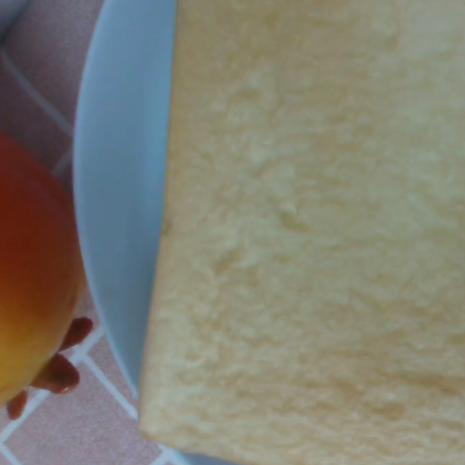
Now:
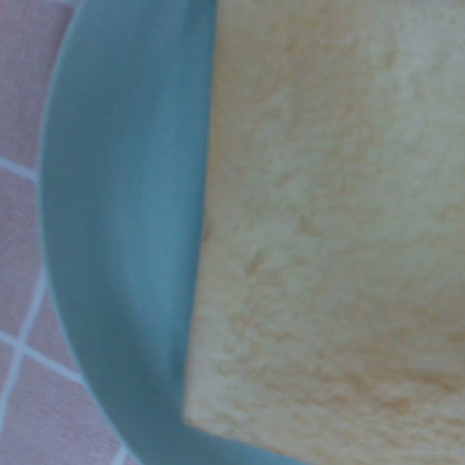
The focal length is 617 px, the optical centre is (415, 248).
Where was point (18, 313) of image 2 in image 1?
out of view
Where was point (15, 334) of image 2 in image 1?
out of view
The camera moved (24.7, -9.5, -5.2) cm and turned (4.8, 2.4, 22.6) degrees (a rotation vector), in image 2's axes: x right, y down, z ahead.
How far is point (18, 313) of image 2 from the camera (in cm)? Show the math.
Match in image 1: out of view, so can't triangulate
Estimated depth ≈ 17.7 cm
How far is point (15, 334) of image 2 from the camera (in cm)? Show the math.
Match in image 1: out of view, so can't triangulate
Estimated depth ≈ 17.9 cm
